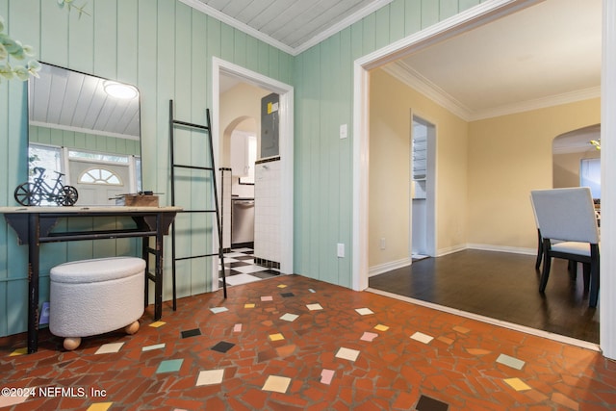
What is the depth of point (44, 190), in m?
1.65
